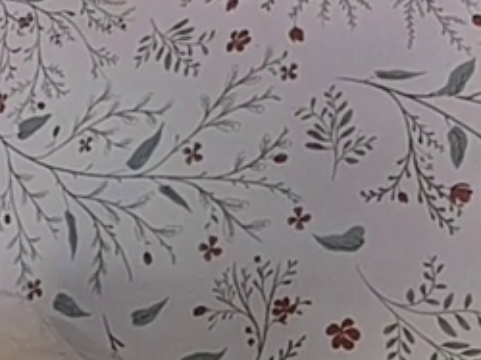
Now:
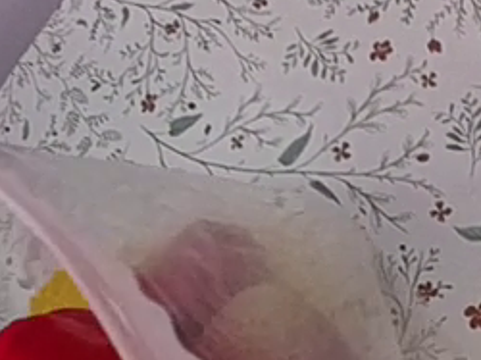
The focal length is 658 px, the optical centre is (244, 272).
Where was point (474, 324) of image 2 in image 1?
[336, 344]
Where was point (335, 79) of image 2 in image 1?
[189, 73]
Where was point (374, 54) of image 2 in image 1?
[231, 45]
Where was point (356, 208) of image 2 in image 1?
[208, 216]
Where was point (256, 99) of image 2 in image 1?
[106, 97]
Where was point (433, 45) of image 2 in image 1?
[295, 33]
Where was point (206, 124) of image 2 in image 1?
[55, 125]
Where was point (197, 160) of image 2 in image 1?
[44, 165]
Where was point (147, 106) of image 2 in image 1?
out of view
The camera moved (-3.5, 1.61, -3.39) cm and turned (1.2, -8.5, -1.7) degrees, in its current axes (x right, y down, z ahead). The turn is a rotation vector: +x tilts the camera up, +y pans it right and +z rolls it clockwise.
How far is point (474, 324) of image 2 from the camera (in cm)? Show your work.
Match in image 1: (336, 344)
Lens distortion: too large to triangulate
Estimated depth: about 35.4 cm
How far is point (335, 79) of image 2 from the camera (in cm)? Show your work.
Match in image 1: (189, 73)
Lens distortion: too large to triangulate
Estimated depth: about 44.6 cm
